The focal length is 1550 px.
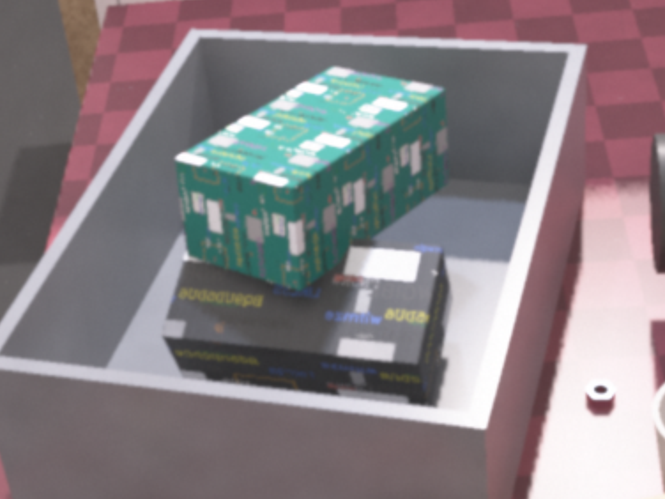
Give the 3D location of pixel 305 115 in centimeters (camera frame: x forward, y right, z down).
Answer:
(103.5, -1.8, -8.9)

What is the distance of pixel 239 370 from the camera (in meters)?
1.013

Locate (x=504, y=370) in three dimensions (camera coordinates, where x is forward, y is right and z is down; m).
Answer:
(0.872, 0.095, 0.067)

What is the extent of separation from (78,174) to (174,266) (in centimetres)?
16.7

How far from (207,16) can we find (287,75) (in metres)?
0.304

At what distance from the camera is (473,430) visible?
0.823 meters

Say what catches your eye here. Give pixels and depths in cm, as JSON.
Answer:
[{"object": "box", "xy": [319, 326], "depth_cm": 97.8}]

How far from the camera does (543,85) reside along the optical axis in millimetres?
1141

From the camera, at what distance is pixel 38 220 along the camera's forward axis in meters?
2.593

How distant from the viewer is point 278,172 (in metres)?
0.959

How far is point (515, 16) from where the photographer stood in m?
1.414

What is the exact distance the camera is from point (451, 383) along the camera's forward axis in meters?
1.025

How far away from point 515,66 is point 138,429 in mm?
419

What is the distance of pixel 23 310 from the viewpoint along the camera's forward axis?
93.4 centimetres
